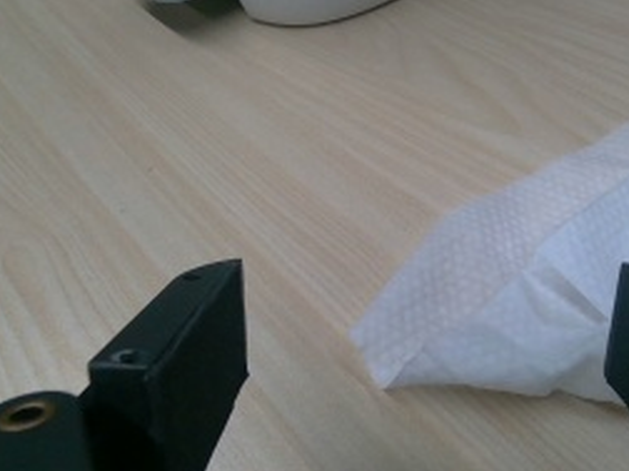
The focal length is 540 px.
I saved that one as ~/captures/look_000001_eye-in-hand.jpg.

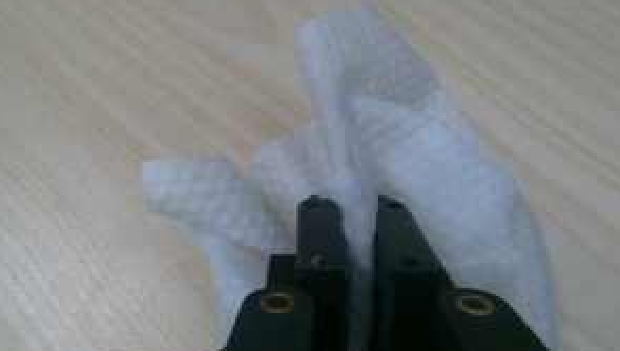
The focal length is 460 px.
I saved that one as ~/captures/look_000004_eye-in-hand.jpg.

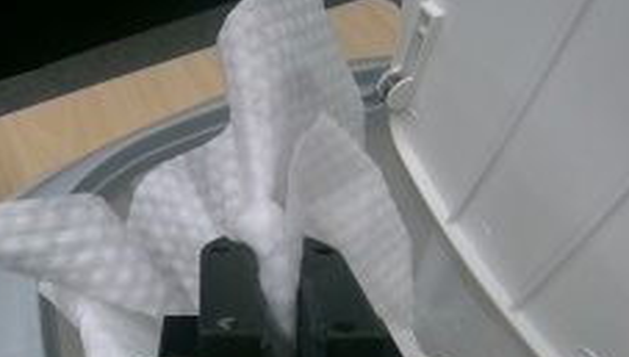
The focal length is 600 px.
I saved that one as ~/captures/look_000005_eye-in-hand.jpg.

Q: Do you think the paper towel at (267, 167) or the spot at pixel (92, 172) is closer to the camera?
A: paper towel at (267, 167)
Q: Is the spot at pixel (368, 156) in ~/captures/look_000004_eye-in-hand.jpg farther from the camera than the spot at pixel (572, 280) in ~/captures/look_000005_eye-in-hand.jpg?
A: No
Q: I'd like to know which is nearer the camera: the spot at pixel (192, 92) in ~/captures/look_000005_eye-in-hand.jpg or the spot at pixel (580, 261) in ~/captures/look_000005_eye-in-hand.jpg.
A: spot at pixel (580, 261) in ~/captures/look_000005_eye-in-hand.jpg
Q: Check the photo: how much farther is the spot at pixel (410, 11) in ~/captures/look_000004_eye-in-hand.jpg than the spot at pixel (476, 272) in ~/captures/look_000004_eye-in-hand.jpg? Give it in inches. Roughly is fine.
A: 2
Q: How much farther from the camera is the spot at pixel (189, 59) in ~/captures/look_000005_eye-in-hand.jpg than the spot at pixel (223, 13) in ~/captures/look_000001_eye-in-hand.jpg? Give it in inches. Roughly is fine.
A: 12
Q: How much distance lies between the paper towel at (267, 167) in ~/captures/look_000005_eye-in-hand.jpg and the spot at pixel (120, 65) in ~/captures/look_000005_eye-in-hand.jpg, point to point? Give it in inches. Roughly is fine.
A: 57
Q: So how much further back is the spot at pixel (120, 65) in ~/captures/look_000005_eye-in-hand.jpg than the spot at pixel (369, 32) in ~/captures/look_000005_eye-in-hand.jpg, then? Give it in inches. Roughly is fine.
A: 33
